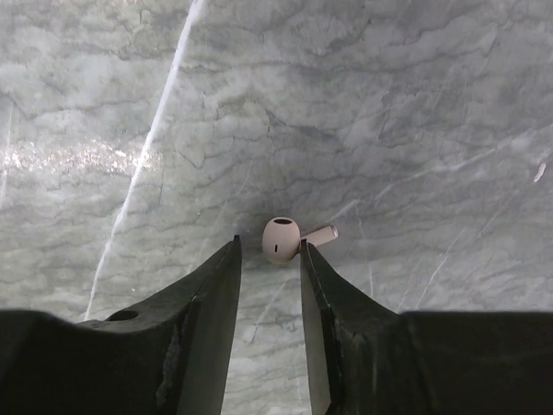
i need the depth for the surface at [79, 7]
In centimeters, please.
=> 10.7 centimeters
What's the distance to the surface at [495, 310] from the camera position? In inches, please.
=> 7.6 inches
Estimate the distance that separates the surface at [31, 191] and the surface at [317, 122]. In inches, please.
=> 4.2 inches
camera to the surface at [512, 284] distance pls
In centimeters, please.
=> 18.6 centimeters
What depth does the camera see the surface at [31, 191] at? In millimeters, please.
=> 131 millimeters
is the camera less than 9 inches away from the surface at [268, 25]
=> Yes
